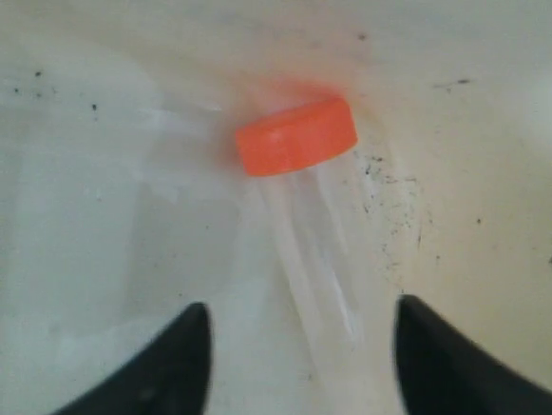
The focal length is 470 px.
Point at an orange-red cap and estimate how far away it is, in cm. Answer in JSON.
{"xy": [292, 140], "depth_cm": 12.6}
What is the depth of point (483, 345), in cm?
13.9
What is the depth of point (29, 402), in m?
0.133
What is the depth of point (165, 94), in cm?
13.2
